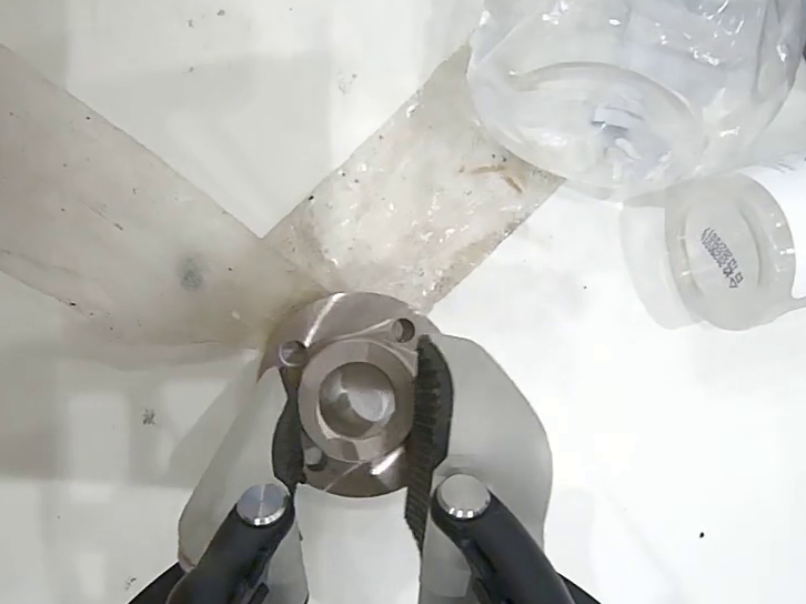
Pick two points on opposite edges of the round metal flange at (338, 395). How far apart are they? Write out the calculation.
True size ≈ 4.4 cm
Endpoints: (321, 489), (358, 292)
Apparent size = √((358 - 321)² + (489 - 292)²) = 200 px
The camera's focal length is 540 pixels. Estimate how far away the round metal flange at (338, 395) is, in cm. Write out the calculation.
Depth = focal length × true size / apparent size = 540 × 4.4 / 200 = 11.9 cm
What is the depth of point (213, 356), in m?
0.149
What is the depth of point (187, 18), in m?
0.147
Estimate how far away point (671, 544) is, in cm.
15.4
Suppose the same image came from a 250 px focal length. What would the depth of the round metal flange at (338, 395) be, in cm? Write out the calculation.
Depth = focal length × true size / apparent size = 250 × 4.4 / 200 = 5.5 cm
